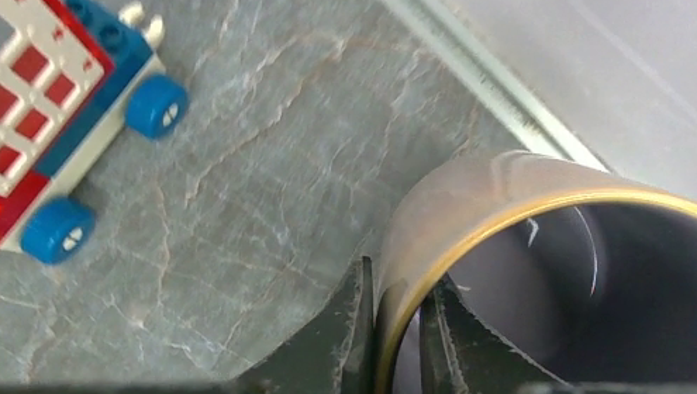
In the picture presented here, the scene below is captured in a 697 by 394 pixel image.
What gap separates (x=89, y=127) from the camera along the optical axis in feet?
0.80

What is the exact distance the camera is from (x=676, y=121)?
0.855 feet

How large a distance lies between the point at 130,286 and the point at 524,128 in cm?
19.5

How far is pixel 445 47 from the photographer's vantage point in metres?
0.30

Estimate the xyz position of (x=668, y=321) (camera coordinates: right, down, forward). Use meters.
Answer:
(0.086, 0.034, 0.155)

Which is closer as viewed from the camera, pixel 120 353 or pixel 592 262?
pixel 592 262

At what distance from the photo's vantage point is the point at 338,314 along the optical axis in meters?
0.11

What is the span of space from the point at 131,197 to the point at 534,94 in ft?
0.66

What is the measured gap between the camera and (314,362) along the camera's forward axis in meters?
0.09

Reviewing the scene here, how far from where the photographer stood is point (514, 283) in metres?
0.20

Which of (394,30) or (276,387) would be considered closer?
(276,387)

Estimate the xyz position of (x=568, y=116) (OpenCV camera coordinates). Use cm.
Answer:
(11.6, -4.3, 31.2)

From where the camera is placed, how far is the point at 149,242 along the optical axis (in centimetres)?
27.1

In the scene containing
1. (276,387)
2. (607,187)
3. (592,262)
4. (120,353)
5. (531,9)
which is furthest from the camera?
(531,9)

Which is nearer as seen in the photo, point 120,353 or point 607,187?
point 607,187

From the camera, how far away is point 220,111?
28.2 centimetres

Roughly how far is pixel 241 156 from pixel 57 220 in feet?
0.25

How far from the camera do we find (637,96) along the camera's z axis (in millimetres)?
269

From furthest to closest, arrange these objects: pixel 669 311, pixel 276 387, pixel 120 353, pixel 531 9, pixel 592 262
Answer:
pixel 531 9 > pixel 120 353 > pixel 592 262 > pixel 669 311 > pixel 276 387

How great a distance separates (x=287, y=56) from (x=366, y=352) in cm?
21.2

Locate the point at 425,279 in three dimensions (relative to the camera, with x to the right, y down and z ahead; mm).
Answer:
(14, 15, 109)

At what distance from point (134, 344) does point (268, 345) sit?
0.06 m

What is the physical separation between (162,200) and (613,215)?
7.39 inches
